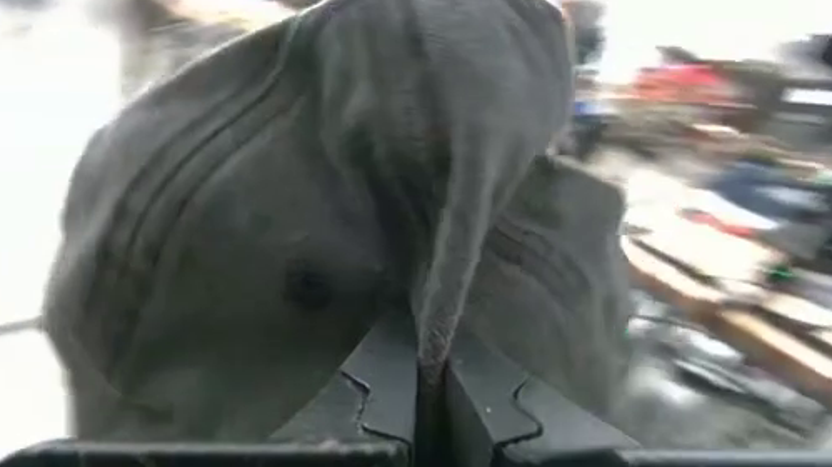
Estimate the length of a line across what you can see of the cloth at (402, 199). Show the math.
True span ≈ 12.5 cm
Edges: (62, 224), (607, 184)
Apparent span = √((607 - 62)² + (224 - 184)²) = 546 px
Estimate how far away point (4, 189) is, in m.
2.381
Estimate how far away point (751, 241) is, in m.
1.849
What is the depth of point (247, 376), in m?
0.116
